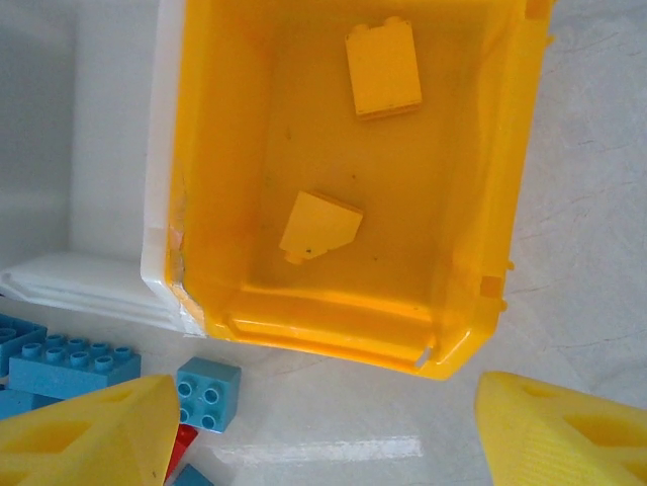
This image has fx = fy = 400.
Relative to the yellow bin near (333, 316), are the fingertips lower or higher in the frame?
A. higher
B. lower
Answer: B. lower
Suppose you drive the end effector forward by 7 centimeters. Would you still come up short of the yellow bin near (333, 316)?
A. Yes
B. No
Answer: A. Yes
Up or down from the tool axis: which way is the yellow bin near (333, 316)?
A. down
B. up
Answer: A. down
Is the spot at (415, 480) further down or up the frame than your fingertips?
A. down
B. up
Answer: A. down
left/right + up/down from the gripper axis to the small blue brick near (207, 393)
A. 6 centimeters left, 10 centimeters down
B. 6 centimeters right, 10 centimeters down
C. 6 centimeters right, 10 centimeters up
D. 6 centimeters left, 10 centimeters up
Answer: A. 6 centimeters left, 10 centimeters down
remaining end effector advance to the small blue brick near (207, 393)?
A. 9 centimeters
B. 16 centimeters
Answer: A. 9 centimeters
